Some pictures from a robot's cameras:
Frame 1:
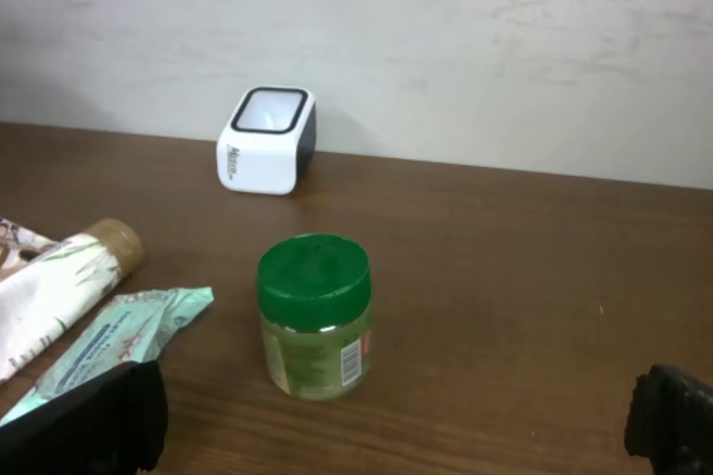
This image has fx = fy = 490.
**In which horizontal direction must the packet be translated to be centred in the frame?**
right

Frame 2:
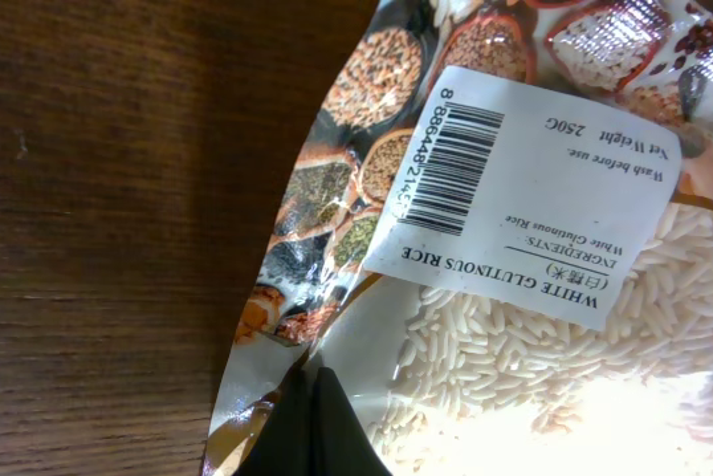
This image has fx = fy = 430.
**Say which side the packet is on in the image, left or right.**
right

